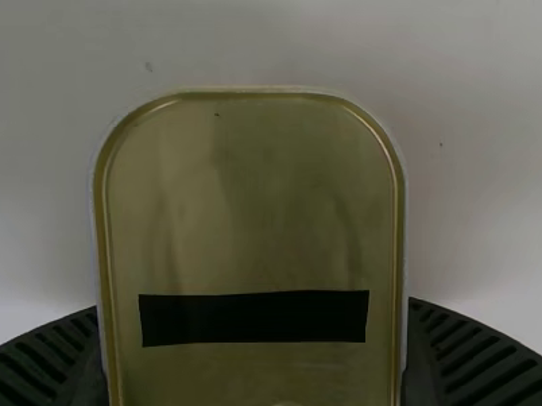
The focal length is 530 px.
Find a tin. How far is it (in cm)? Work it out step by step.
Pixel: (247, 223)
Opposite edges: (103, 348), (405, 342)
Span in the image = √((405 - 103)² + (348 - 342)²) = 302 px
Actual span ≈ 5.6 cm
Distance = focal length × actual span / span in the image = 530 × 5.6 / 302 = 9.8 cm
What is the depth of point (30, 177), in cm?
14.0
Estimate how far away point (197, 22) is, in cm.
13.3
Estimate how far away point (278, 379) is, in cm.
10.4
